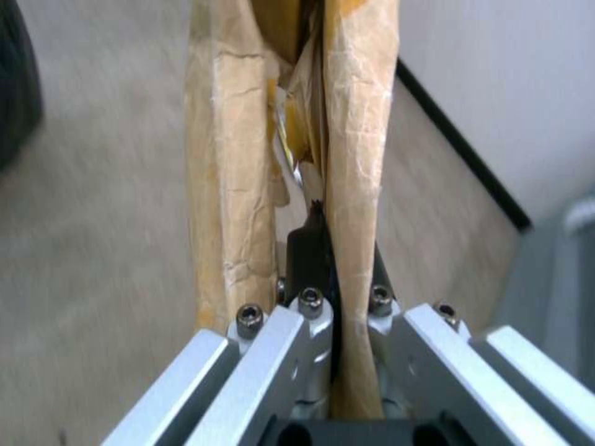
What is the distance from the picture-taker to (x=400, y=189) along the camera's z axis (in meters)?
0.90

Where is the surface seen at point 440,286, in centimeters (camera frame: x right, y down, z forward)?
(37.2, 12.5, 79.0)

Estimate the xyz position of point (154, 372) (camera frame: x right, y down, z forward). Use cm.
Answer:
(-20.5, 15.9, 42.4)

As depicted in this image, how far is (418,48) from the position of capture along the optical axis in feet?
3.81

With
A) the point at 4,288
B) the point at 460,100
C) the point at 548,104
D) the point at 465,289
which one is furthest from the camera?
the point at 460,100

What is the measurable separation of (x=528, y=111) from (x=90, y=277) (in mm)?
1263

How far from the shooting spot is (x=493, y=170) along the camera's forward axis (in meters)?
1.13

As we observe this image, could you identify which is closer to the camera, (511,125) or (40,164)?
(40,164)

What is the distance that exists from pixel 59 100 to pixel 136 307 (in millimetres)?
328

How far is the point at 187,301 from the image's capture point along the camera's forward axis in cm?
48.6

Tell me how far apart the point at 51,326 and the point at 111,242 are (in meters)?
0.12

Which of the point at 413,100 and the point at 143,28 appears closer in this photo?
the point at 143,28

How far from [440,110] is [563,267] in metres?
0.69

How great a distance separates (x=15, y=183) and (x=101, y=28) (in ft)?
1.11

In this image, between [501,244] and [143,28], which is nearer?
[143,28]

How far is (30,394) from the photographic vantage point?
0.36m

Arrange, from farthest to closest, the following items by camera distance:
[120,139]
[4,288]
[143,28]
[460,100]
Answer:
1. [460,100]
2. [143,28]
3. [120,139]
4. [4,288]

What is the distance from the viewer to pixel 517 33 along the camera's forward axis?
0.96 metres

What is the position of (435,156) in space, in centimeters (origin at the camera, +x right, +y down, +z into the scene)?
(49.2, -18.1, 108.2)

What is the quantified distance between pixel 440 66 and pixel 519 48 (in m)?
0.24

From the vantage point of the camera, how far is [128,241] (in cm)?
48.4

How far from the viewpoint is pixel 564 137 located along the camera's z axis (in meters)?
0.97

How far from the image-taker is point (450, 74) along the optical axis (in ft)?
3.67
